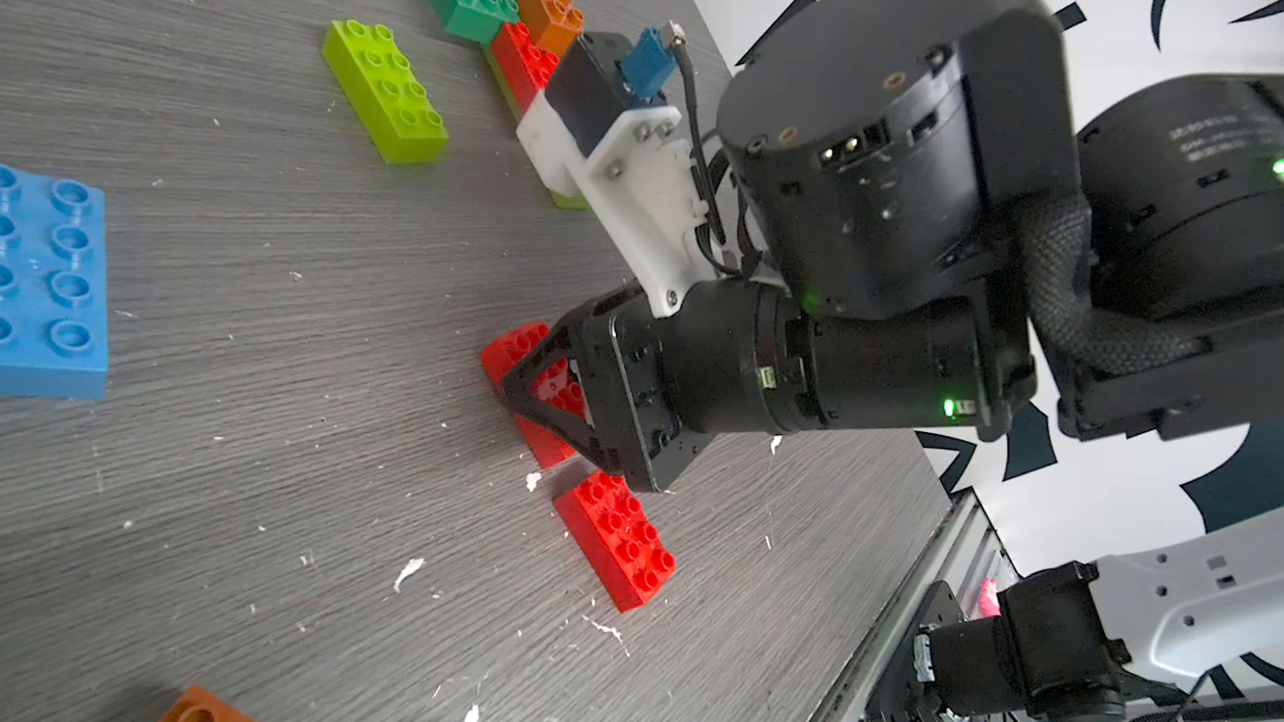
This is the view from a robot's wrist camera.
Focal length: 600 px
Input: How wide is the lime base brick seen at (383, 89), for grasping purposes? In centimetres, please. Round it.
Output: ~4 centimetres
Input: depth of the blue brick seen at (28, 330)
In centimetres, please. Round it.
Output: ~17 centimetres
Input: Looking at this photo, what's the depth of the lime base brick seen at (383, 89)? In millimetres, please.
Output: ~298 millimetres
